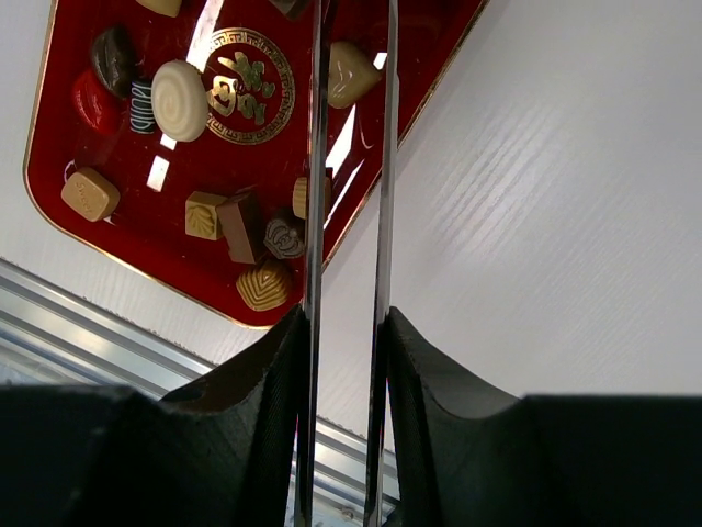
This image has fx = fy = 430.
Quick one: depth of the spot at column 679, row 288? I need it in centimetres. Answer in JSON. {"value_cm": 23.8}
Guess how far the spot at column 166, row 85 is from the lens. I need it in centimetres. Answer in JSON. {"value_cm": 20.7}
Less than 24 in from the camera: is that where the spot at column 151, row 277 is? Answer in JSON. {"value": true}
